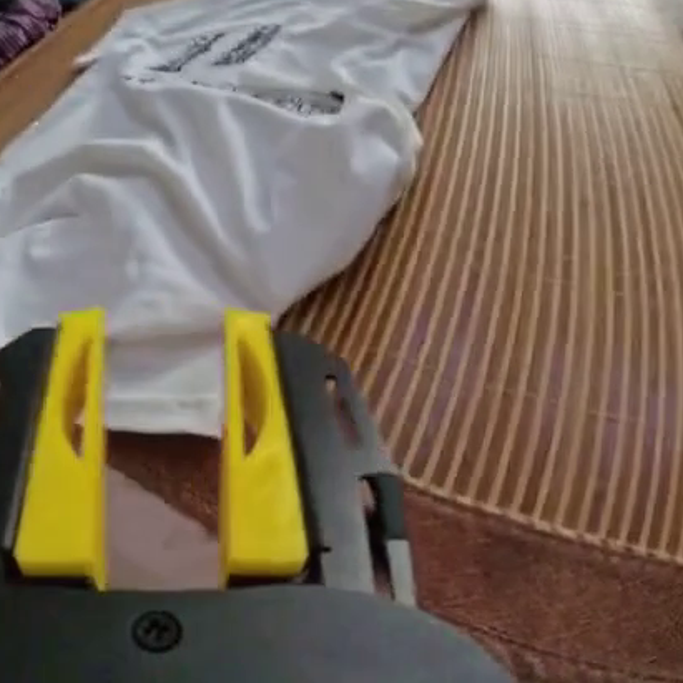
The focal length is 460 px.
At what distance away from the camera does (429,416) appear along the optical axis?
0.216 meters

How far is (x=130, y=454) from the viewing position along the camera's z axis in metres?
0.219

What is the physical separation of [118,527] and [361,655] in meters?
0.196

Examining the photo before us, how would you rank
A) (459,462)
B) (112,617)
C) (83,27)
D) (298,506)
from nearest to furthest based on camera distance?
(112,617) < (298,506) < (459,462) < (83,27)

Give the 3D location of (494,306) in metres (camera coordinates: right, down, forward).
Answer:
(0.078, -0.015, 0.241)

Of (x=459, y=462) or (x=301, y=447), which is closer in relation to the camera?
(x=301, y=447)

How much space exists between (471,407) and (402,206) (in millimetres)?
130

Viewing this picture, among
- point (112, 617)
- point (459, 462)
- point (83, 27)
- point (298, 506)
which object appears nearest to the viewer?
point (112, 617)

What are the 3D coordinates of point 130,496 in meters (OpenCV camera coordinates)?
(-0.097, 0.080, 0.210)

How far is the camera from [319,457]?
8.2 centimetres

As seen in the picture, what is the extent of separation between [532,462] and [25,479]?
196 millimetres

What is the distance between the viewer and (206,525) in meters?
0.201

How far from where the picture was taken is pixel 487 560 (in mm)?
184

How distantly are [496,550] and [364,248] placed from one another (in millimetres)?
168

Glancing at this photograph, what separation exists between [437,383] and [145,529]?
15.2cm

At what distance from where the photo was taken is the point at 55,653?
40mm

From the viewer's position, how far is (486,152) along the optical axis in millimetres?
300

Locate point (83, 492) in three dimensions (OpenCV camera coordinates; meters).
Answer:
(-0.038, 0.025, 0.064)

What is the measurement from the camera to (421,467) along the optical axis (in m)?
0.204

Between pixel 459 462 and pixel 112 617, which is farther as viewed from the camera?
pixel 459 462

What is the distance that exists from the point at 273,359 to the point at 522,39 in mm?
420

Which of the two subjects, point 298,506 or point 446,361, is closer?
point 298,506

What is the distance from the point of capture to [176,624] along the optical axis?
4.9cm
